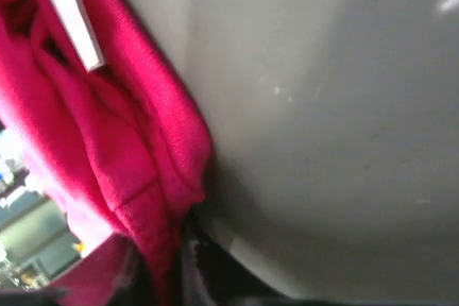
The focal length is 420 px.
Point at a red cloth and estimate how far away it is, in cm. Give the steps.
Pixel: (117, 139)
Edge pixels: (13, 129), (146, 38)
Size in the image = sqrt((146 - 13)**2 + (129 - 38)**2) = 161 px
True size ~ 4.3 cm
Depth = focal length * true size / size in the image = 420 * 4.3 / 161 = 11.2 cm
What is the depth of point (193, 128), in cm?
10.4
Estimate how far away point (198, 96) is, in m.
0.100
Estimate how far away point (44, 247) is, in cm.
454.6
